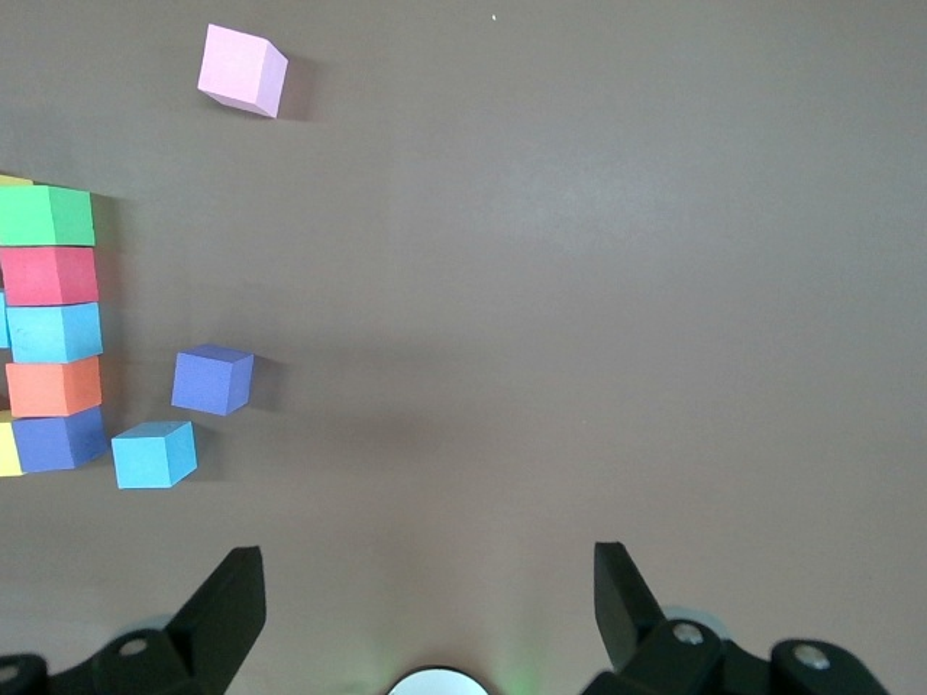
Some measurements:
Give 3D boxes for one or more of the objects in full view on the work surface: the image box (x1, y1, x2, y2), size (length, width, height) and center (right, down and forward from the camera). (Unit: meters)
- pink cube: [198, 25, 288, 117], [0.069, 0.068, 0.060], [-0.222, -0.278, 0.577] m

